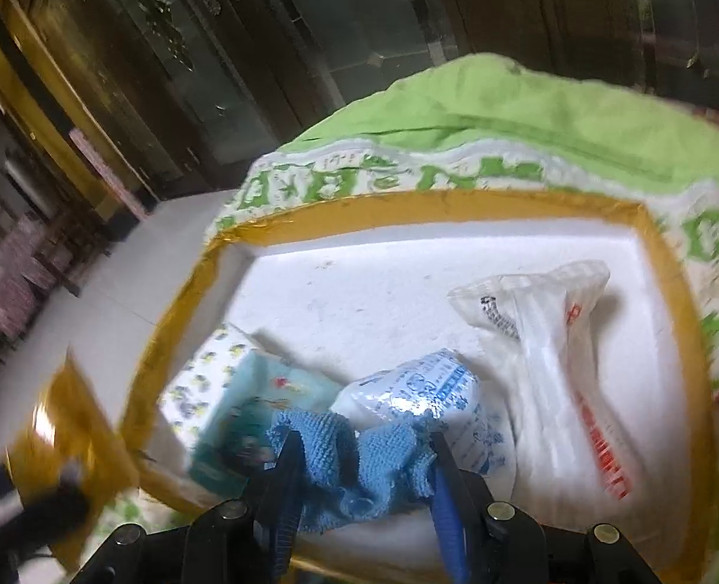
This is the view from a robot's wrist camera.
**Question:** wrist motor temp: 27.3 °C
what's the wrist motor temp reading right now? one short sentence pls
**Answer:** The wrist motor temperature is 27.3 °C.

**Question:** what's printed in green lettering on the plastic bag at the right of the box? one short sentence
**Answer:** The large lettering on that bag is red, not green, and I can't read it clearly.

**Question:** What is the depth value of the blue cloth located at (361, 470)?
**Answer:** Maybe 0.100 m.

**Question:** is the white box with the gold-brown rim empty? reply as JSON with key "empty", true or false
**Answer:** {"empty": false}

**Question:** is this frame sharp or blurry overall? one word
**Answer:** Blurry

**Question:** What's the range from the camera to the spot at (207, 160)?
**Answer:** Its depth is about 1.694 m.

